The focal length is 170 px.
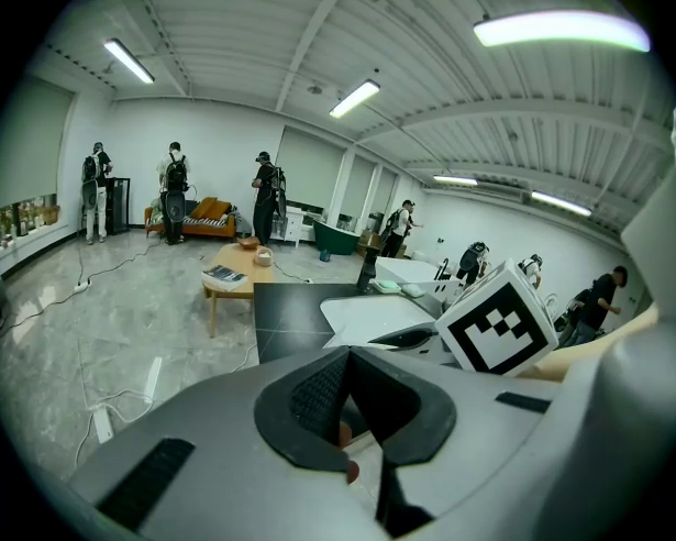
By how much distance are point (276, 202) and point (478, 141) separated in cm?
353.5

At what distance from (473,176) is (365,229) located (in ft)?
10.272

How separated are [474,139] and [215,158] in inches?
179.90

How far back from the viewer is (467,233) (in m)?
3.661

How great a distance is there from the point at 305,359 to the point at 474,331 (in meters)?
0.108

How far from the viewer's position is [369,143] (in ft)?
10.740

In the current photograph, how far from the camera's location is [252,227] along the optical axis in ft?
10.601

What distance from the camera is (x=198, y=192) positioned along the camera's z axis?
2471mm

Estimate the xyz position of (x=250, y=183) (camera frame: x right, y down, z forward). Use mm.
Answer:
(-1770, -1737, 2882)

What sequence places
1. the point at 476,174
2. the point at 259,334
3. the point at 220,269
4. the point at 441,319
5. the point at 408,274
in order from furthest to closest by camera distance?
1. the point at 476,174
2. the point at 408,274
3. the point at 220,269
4. the point at 259,334
5. the point at 441,319

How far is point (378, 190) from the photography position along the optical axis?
4.261 metres

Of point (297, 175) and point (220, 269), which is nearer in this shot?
point (220, 269)

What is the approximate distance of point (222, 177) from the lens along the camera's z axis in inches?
101.86

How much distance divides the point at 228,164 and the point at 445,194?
5393 mm

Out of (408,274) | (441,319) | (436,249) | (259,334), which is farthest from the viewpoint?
(436,249)

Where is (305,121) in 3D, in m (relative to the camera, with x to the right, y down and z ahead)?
(-0.690, -2.981, 2.622)

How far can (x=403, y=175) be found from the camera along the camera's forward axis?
164.28 inches

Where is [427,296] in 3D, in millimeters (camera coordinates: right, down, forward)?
(446, 132, 766)

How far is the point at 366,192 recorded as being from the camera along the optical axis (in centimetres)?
417.5

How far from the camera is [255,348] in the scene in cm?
105.4

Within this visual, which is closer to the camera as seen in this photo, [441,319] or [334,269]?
[441,319]

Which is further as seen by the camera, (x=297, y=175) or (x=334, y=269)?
(x=297, y=175)

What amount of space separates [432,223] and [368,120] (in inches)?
134.22
